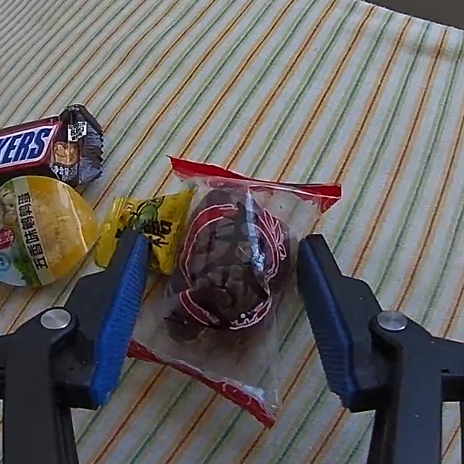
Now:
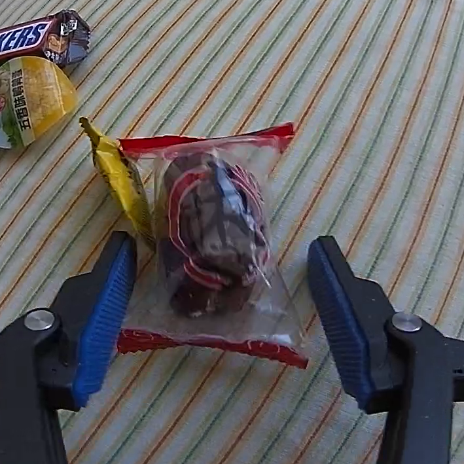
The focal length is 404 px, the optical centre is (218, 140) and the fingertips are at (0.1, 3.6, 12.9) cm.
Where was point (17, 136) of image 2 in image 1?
[33, 274]
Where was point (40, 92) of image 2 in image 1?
[55, 224]
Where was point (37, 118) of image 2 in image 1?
[55, 257]
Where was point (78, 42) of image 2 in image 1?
[89, 152]
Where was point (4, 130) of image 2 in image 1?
[16, 267]
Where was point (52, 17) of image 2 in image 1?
[56, 120]
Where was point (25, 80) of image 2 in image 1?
[35, 209]
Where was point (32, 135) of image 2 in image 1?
[50, 276]
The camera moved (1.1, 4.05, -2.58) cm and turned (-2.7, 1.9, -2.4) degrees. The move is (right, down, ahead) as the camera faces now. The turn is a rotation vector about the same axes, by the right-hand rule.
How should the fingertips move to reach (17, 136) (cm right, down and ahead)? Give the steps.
Same point in image 1: (33, 274)
Lens distortion: too large to triangulate
Estimated depth ~ 15.2 cm
Right of the camera ~ -8.3 cm
Down from the camera ~ -0.2 cm
From the fingertips = (right, down, depth) - fingertips = (-8.3, -0.2, 15.2) - (0.1, 3.6, 12.9) = (-8.4, -3.8, 2.3) cm
Would the fingertips close on that exact spot? no
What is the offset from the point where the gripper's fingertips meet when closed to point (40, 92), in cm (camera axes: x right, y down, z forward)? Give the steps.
Same point in image 1: (55, 224)
Lens distortion: too large to triangulate
Estimated depth ~ 15.6 cm
Right of the camera ~ -7.4 cm
Down from the camera ~ -2.0 cm
From the fingertips = (right, down, depth) - fingertips = (-7.4, -2.0, 15.6) - (0.1, 3.6, 12.9) = (-7.5, -5.6, 2.7) cm
Would the fingertips close on that exact spot? no
